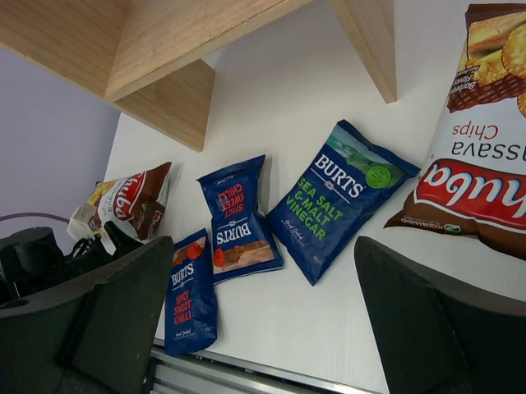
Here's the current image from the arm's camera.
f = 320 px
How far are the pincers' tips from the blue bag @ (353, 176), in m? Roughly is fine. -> 0.29 m
